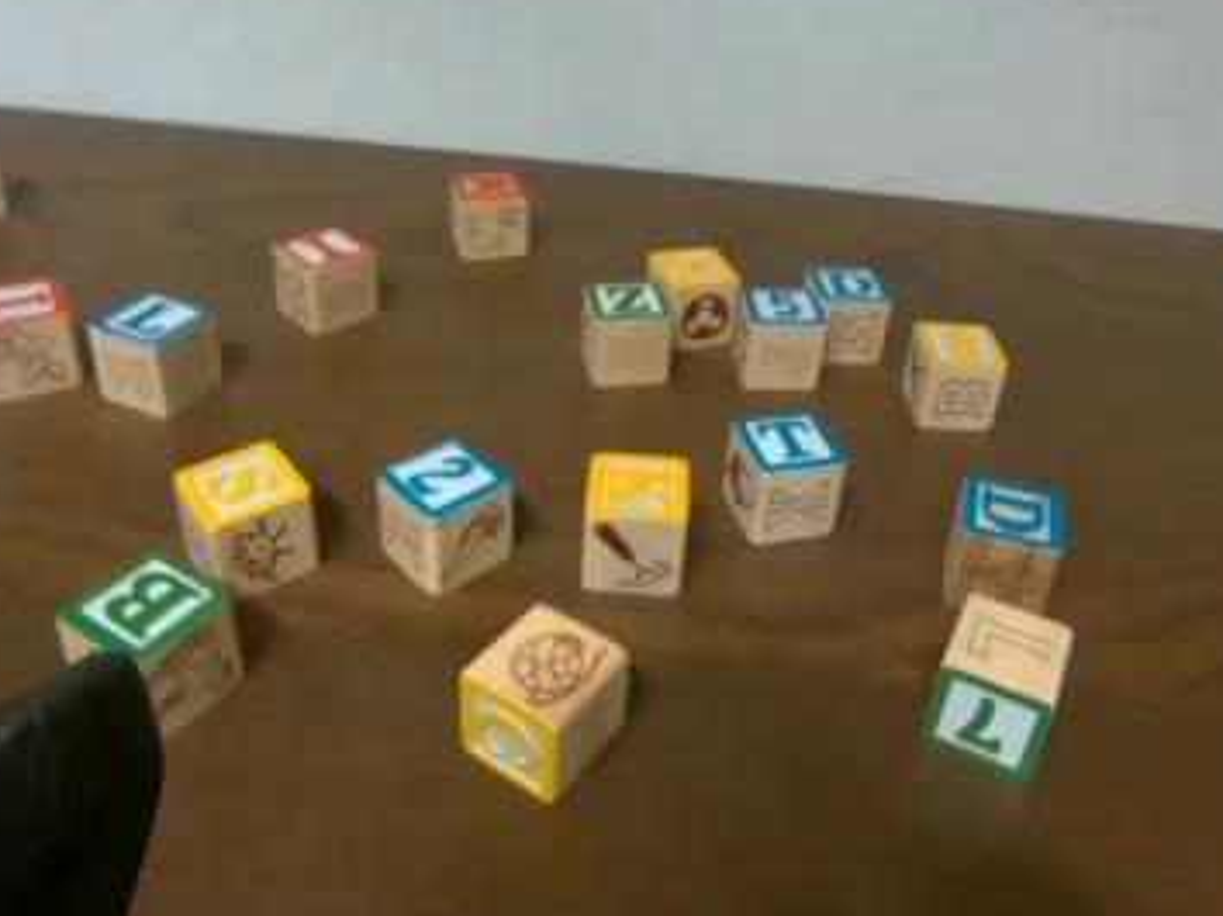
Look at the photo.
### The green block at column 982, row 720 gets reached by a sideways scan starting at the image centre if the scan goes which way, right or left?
right

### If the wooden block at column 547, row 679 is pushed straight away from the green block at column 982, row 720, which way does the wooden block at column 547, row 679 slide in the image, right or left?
left

